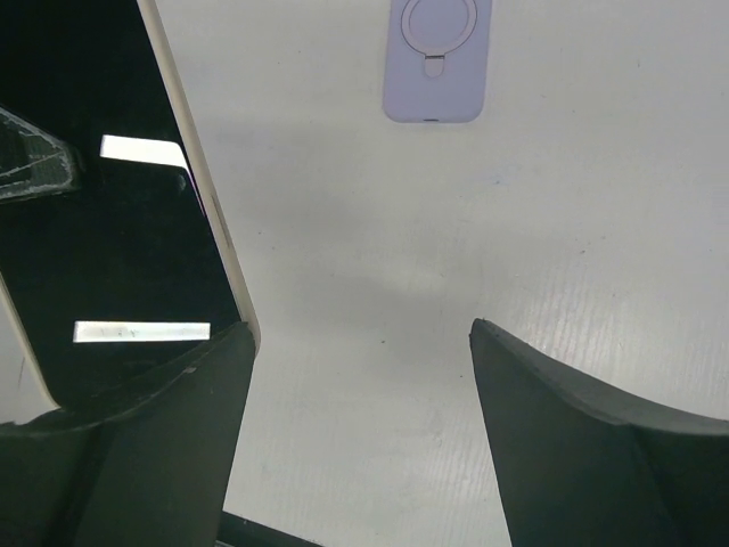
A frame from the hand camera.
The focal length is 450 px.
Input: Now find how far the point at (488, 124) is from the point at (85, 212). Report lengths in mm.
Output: It's about 275 mm.
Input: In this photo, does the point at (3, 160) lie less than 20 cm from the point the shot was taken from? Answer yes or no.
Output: yes
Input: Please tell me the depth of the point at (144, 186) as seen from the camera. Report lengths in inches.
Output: It's about 5.4 in away.
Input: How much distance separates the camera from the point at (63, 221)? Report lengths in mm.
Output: 139 mm.
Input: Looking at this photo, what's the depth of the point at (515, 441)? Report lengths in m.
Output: 0.107 m, roughly.
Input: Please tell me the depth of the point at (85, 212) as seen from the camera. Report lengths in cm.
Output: That's 13.9 cm.
